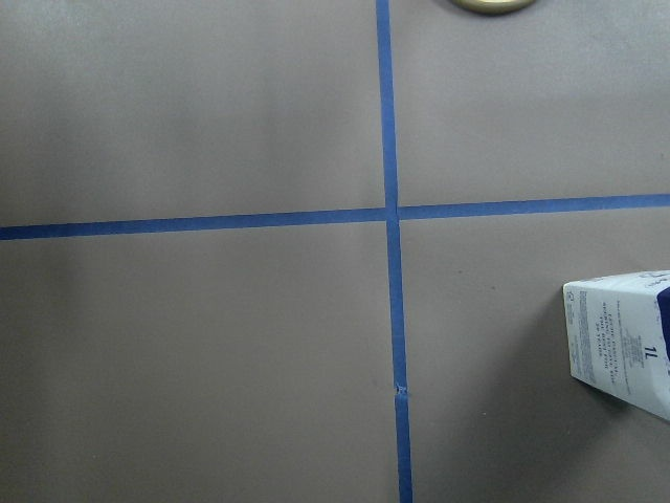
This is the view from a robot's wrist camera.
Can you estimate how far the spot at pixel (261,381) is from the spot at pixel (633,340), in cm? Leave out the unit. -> 25.0
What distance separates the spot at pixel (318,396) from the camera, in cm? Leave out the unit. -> 36.9
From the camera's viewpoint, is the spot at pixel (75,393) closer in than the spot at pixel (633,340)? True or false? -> False
